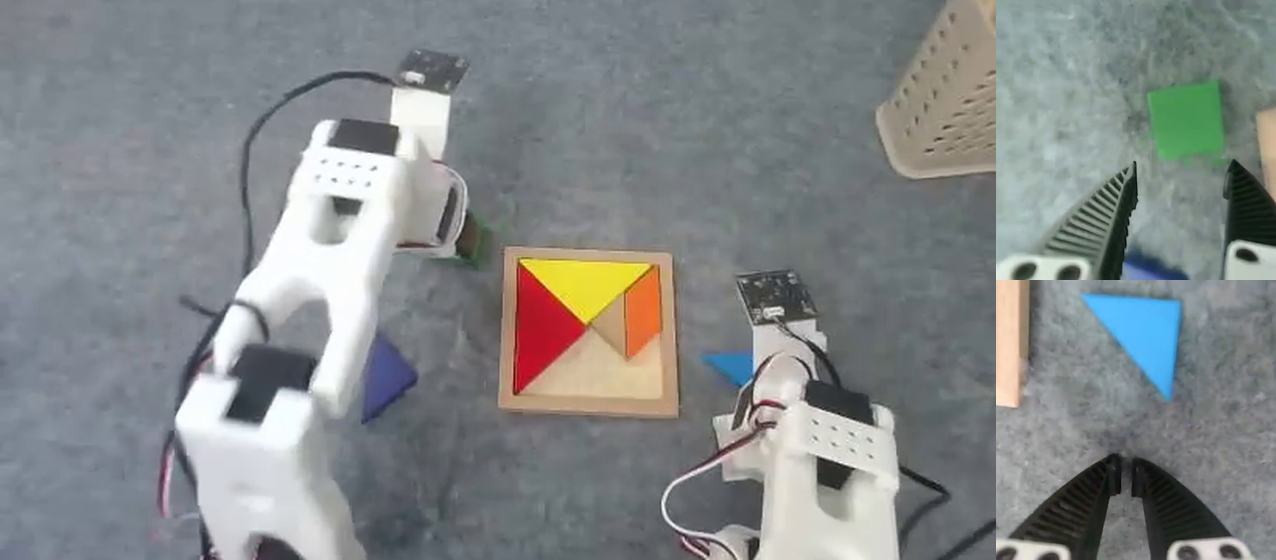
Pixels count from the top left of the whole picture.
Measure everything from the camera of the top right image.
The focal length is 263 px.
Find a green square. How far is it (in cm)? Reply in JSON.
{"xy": [1185, 119], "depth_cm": 13.0}
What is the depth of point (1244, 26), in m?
0.128
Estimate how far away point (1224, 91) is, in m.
0.136
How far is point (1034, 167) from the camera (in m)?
0.145
